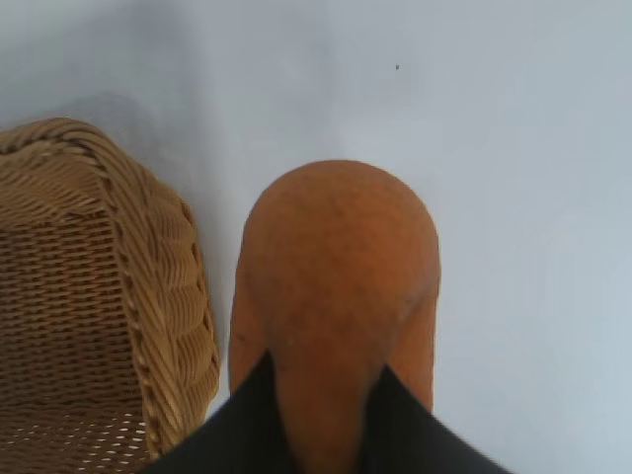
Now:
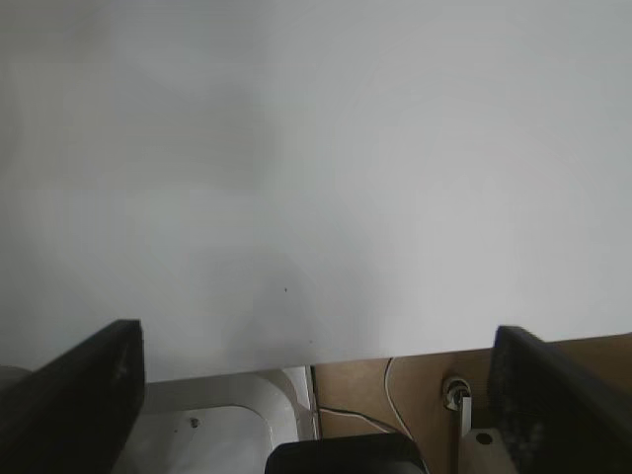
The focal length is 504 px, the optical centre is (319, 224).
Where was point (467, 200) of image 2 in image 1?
out of view
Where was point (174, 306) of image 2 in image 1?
out of view
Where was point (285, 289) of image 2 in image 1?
out of view
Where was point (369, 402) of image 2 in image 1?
out of view
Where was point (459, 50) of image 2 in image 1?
out of view
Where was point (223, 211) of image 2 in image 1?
out of view
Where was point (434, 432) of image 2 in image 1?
out of view
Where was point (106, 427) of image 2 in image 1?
on the gripper
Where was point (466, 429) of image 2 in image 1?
out of view
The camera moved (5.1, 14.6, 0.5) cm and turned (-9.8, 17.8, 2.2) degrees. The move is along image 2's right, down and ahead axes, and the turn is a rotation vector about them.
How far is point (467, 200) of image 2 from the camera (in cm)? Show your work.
Match in image 1: out of view, so can't triangulate
Estimated depth ≈ 32.2 cm
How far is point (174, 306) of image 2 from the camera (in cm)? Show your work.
Match in image 1: out of view, so can't triangulate
Estimated depth ≈ 33.0 cm
